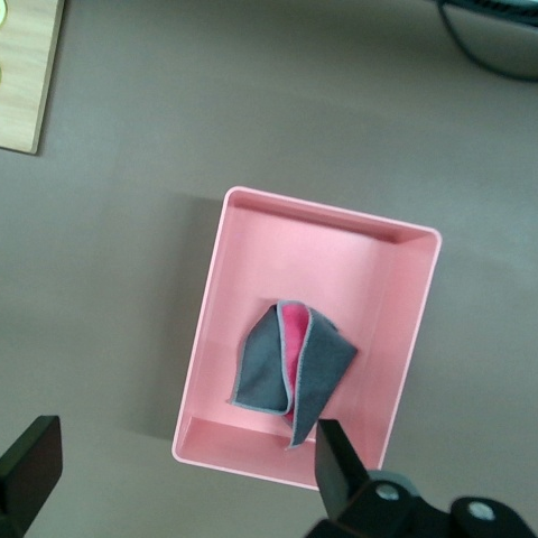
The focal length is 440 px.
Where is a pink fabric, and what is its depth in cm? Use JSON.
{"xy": [294, 313], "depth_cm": 55.9}
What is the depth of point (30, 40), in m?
0.54
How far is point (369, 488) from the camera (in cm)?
10.8
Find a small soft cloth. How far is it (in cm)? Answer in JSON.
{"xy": [297, 358], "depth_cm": 55.8}
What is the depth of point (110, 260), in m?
0.58
